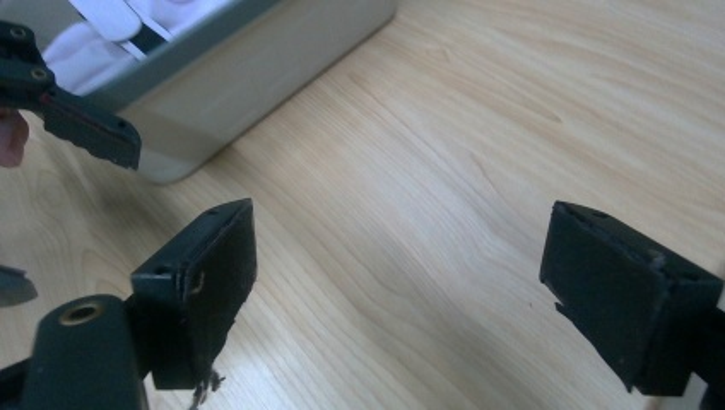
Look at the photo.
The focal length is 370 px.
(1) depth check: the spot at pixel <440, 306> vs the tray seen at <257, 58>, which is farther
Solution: the tray seen at <257, 58>
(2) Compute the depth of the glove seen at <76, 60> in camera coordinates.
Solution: about 9.3 inches
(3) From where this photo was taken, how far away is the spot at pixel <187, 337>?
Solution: about 2.6 inches
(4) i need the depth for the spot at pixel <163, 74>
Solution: about 7.8 inches
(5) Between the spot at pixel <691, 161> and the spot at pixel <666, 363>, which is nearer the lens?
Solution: the spot at pixel <666, 363>
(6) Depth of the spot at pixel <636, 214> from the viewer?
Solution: about 8.0 inches
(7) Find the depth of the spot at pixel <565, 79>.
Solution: about 10.0 inches
